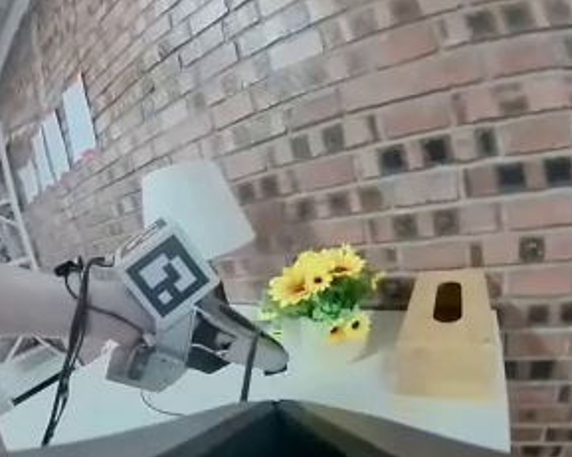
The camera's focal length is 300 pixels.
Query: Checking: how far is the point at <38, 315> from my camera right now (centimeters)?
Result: About 20.2 cm.
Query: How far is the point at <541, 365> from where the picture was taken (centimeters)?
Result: About 42.7 cm.
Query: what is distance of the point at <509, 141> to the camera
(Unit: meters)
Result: About 0.396 m.
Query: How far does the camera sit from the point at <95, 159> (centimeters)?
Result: About 97.3 cm.
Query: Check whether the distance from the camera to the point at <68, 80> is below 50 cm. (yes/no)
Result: No.
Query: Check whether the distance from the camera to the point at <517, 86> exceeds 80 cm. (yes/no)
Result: No.
